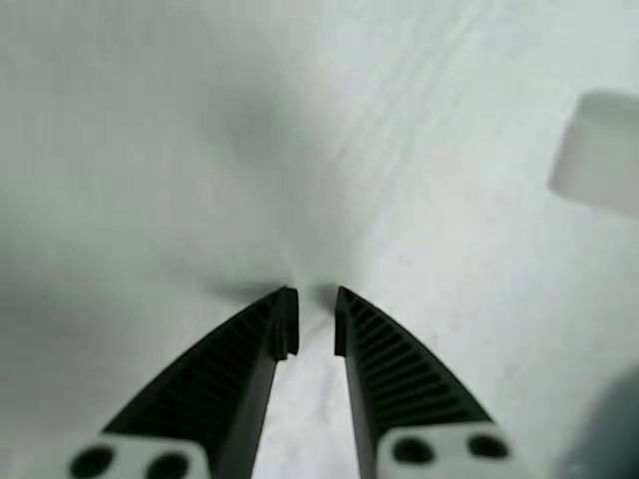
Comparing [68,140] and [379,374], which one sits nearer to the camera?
[379,374]

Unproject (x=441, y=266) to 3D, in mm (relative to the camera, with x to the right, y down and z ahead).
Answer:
(44, 10, 161)

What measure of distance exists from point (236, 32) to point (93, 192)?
65 millimetres

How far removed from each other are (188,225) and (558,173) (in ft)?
0.413

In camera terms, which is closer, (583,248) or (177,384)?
(177,384)

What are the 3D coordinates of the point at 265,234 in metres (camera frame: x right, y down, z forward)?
(-0.018, -0.002, 0.151)

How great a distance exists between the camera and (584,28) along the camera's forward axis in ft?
0.462

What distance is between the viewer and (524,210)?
0.514 ft

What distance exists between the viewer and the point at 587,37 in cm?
14.2

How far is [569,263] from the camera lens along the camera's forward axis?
0.165 meters

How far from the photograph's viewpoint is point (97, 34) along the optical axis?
12.8 cm

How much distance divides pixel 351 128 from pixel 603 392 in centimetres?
14.9

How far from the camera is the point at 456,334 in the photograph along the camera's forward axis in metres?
0.170

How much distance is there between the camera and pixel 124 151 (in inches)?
5.43

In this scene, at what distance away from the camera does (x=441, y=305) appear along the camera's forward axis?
166mm

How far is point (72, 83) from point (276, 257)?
0.080 m

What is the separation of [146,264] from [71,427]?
0.228ft

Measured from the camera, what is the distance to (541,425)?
185 millimetres

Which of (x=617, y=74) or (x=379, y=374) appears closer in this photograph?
(x=379, y=374)

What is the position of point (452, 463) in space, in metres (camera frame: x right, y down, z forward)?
(0.021, 0.035, 0.071)
